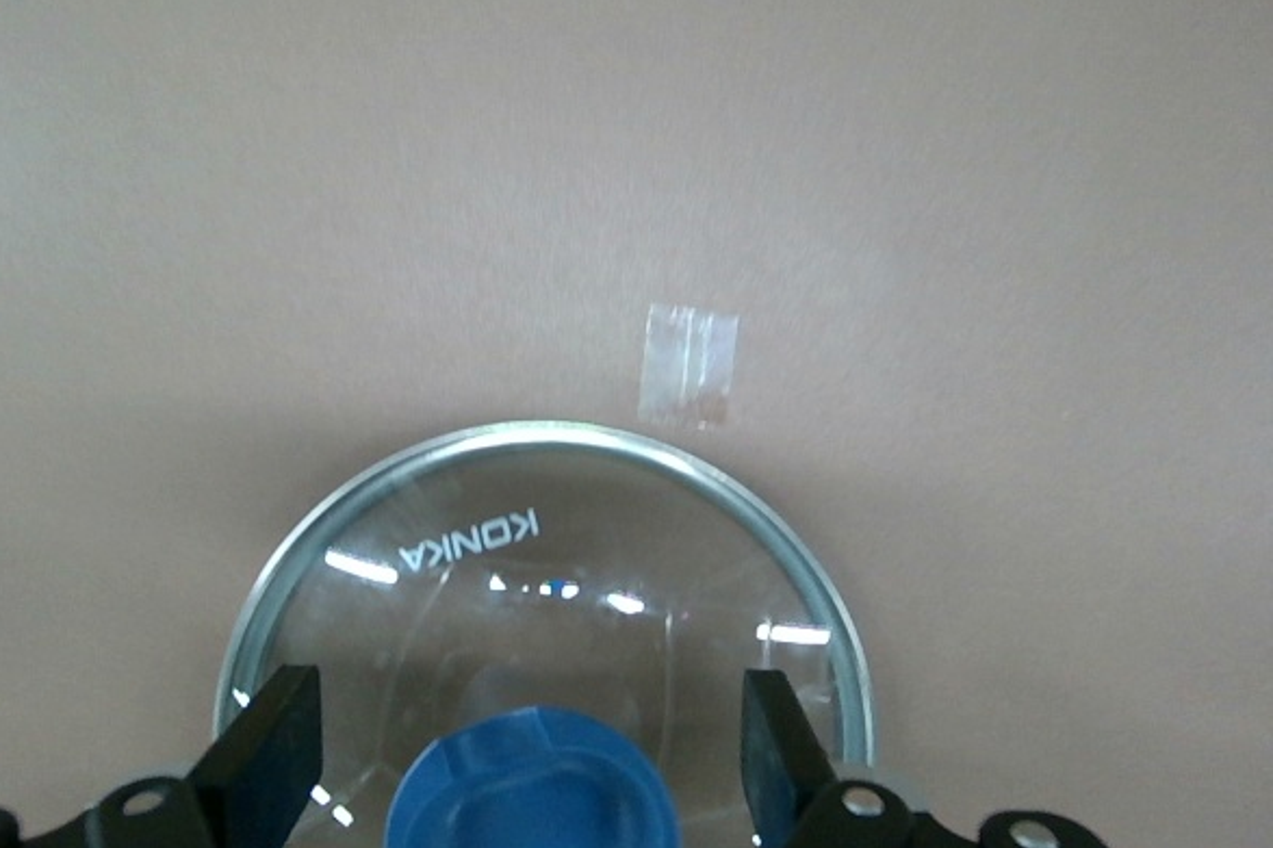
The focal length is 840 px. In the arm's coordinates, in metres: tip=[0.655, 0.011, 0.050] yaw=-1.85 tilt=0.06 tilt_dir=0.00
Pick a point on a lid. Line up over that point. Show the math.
Lid: at (534, 554)
Spot straight below the gripper: (550, 606)
Gap right in the picture: about -0.004 m
Gap up in the picture: about 0.014 m
Picture right, in the arm's axes = (cos(yaw), sin(yaw)) = (cos(-1.85), sin(-1.85)) = (-0.276, -0.961)
Picture up, in the arm's axes = (-sin(yaw), cos(yaw)) = (0.961, -0.276)
Move = gap right * picture right + gap up * picture up = -0.004 * (-0.276, -0.961) + 0.014 * (0.961, -0.276) = (0.015, 0.000) m
New position = tip + move = (0.655, 0.011) + (0.015, 0.000) = (0.670, 0.011) m
Distance to move = sqrt(0.015^2 + 0.000^2) = 0.015 m
Lined up already (within 0.02 m)? 0.015 < 0.02, so yes
